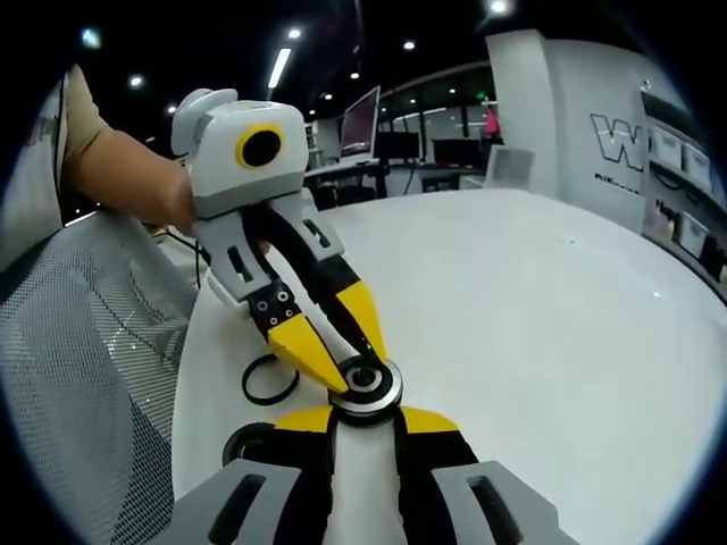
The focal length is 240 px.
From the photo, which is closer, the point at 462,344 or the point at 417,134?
the point at 462,344

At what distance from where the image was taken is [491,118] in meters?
1.63

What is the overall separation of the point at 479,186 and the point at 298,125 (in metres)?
1.77

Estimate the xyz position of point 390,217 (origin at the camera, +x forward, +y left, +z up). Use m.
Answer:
(0.471, -0.048, 0.144)

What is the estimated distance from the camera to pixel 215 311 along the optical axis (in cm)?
23.1

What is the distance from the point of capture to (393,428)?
0.11m

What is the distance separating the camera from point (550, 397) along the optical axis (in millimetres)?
109

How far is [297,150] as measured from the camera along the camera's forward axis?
104 mm

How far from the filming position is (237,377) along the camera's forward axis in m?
0.15

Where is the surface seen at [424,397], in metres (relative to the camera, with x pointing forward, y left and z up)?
(0.131, -0.035, -0.066)

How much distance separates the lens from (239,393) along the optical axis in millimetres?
139

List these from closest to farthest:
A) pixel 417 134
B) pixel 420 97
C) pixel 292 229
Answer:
pixel 292 229 < pixel 417 134 < pixel 420 97

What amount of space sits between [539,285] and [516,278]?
0.095 ft

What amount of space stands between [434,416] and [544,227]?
49.4 cm

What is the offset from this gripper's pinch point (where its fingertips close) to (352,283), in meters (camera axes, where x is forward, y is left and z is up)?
(0.010, 0.012, 0.065)

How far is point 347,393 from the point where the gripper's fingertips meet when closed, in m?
0.02

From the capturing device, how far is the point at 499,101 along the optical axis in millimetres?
1499

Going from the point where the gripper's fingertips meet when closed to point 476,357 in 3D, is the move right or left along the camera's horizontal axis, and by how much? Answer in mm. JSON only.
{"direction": "right", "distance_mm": 73}

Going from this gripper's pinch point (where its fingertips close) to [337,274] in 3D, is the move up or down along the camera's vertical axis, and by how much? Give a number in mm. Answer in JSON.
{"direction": "up", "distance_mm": 70}

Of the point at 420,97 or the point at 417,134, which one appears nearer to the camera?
the point at 417,134

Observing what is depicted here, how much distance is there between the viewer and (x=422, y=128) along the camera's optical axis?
3.26m

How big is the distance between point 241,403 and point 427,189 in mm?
2120

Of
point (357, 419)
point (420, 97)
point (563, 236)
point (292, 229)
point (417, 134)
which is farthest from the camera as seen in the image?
point (420, 97)

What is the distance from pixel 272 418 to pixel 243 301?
7.5 centimetres

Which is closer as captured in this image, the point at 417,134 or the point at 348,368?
the point at 348,368

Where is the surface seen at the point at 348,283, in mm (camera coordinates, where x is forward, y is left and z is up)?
(135, 10, 3)

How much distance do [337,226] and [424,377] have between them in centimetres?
36.3
